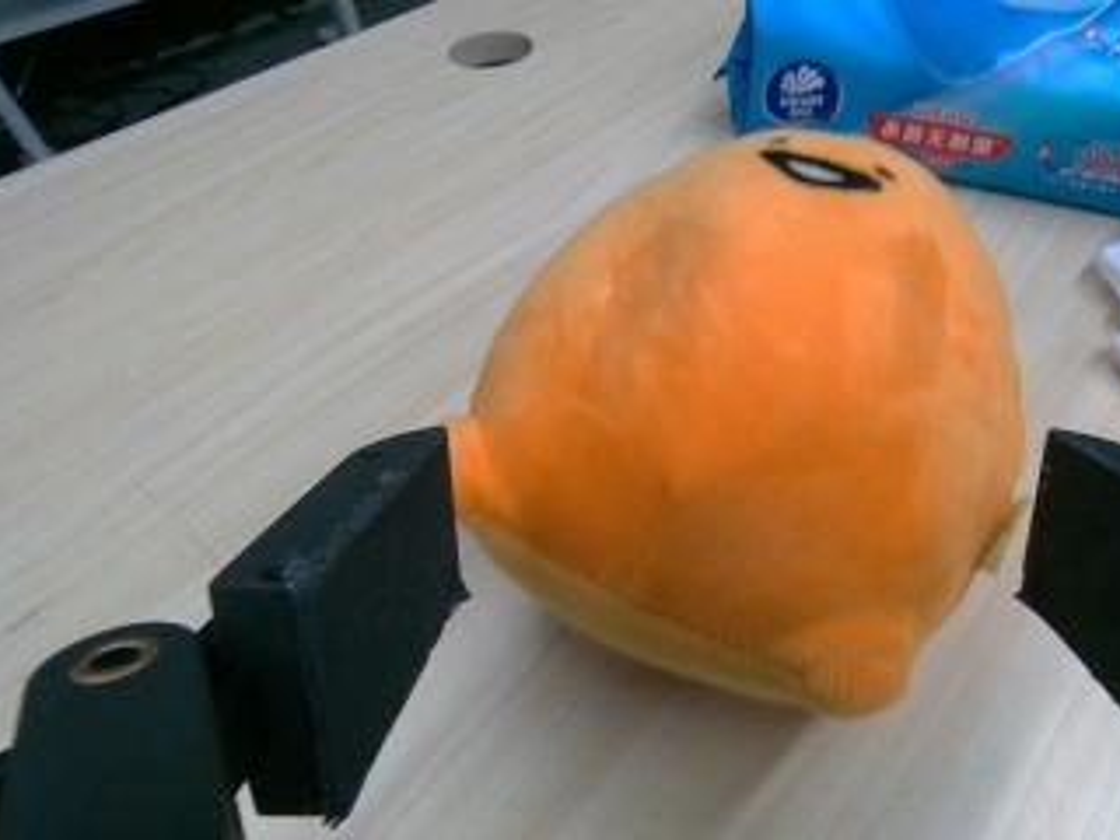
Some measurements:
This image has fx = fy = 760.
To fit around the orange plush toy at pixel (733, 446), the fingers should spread 10.9 centimeters.
